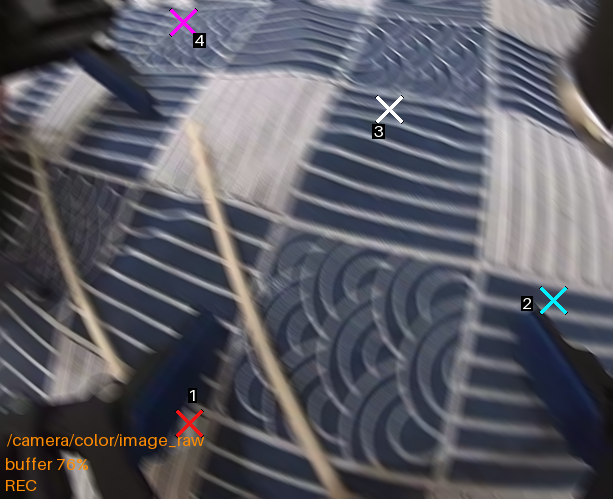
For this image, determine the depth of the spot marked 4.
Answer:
20.8 cm.
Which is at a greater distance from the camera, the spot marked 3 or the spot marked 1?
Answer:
The spot marked 3.
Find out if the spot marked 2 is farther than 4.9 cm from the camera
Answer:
Yes.
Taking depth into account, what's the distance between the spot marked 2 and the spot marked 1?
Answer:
13.2 cm.
